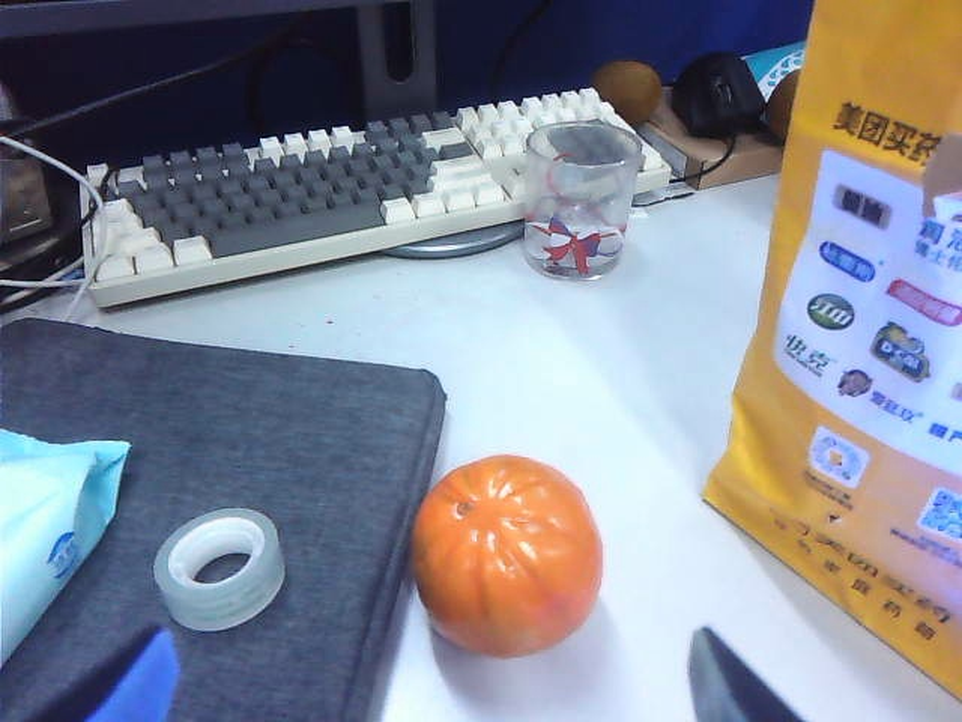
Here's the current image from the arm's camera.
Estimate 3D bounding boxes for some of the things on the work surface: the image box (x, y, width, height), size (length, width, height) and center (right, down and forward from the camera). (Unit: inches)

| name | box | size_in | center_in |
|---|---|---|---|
| orange pumpkin | [412, 456, 191, 201] | [2.7, 2.4, 2.8] | [0.4, 3.4, 10.7] |

